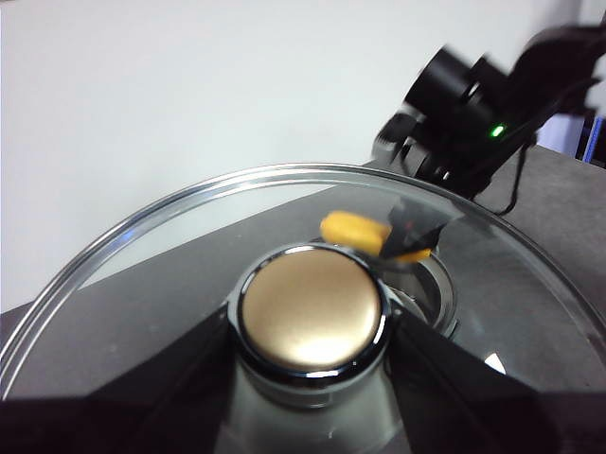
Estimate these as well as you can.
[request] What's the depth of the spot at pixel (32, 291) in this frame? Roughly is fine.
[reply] From the look of it, the spot at pixel (32, 291) is 77 cm from the camera.
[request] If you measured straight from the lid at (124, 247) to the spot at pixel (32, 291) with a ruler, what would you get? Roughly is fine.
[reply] The straight-line distance between the lid at (124, 247) and the spot at pixel (32, 291) is 71 cm.
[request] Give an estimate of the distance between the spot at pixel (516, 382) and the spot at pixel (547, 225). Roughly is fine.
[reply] Straight-line distance, the spot at pixel (516, 382) to the spot at pixel (547, 225): 83 cm.
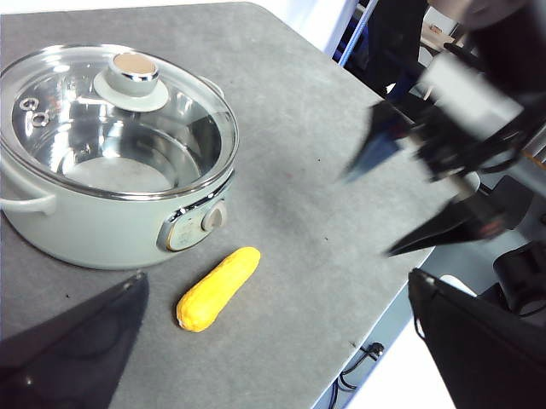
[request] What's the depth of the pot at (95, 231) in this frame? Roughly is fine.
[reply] From the look of it, the pot at (95, 231) is 36 cm from the camera.
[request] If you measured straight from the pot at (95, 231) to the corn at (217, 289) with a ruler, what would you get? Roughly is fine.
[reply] The straight-line distance between the pot at (95, 231) and the corn at (217, 289) is 14 cm.
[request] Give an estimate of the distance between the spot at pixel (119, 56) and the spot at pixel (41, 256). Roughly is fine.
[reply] Straight-line distance, the spot at pixel (119, 56) to the spot at pixel (41, 256): 23 cm.
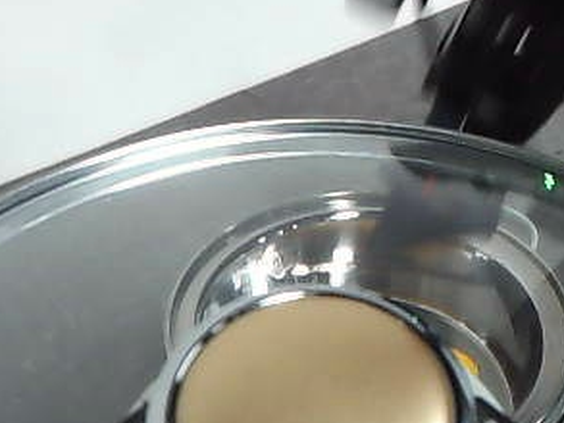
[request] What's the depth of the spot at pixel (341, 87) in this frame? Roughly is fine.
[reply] From the look of it, the spot at pixel (341, 87) is 95 cm from the camera.
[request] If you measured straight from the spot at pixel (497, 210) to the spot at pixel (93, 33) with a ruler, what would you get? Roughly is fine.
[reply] The straight-line distance between the spot at pixel (497, 210) and the spot at pixel (93, 33) is 65 cm.
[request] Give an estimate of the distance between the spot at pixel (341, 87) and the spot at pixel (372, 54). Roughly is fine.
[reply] Straight-line distance, the spot at pixel (341, 87) to the spot at pixel (372, 54): 8 cm.
